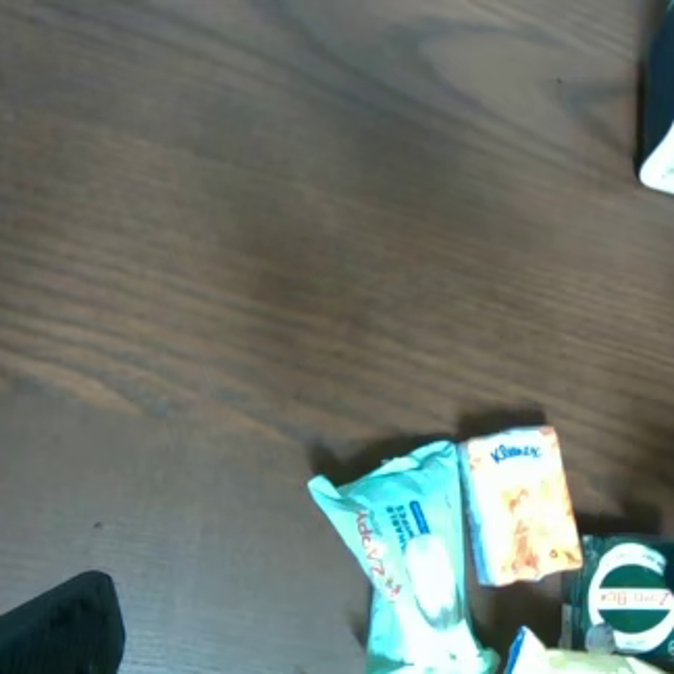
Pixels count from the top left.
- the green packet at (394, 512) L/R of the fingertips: Left
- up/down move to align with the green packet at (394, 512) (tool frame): 124 mm down
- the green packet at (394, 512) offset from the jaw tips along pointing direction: 184 mm
